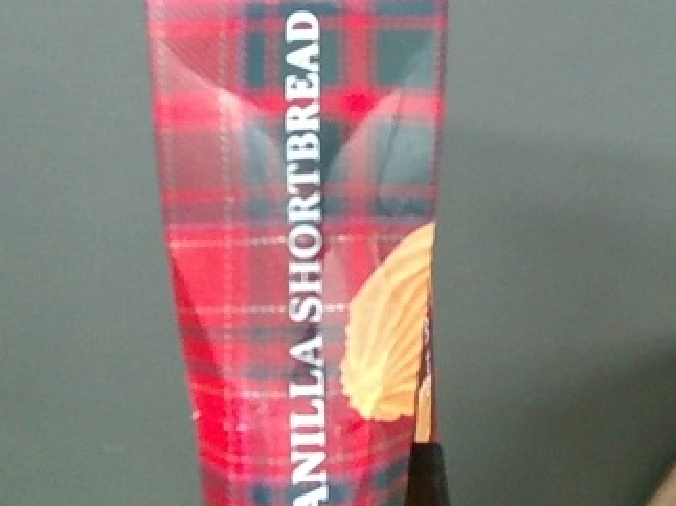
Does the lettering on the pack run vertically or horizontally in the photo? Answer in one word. Vertically
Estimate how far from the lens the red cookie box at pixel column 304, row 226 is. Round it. 0.10 m
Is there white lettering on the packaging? Yes, there is white lettering on the packaging.
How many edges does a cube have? Twelve edges
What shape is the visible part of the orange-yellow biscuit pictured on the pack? Curved and ridged, like a shell
